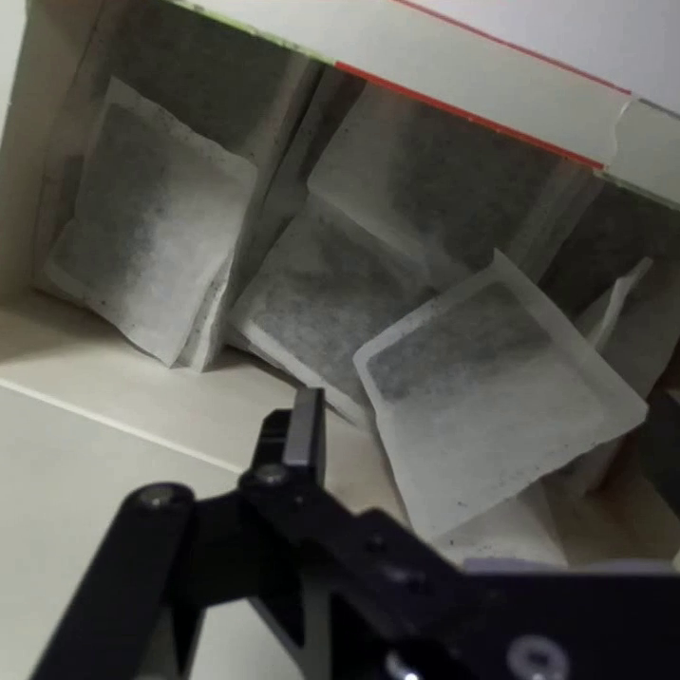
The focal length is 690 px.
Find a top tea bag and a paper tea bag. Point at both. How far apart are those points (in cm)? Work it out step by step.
Top tea bag: at (451, 189), depth ≈ 23.1 cm
Paper tea bag: at (501, 398), depth ≈ 20.0 cm
Difference in the image plane ≈ 6.8 cm
Depth difference = 23.1 - 20.0 = 3.1 cm
Distance = √(difference in the image plane² + depth difference²) = √(6.8² + 3.1²) = 7.5 cm
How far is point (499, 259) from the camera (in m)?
0.232
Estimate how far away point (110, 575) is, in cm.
9.1
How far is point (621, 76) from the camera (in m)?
0.287
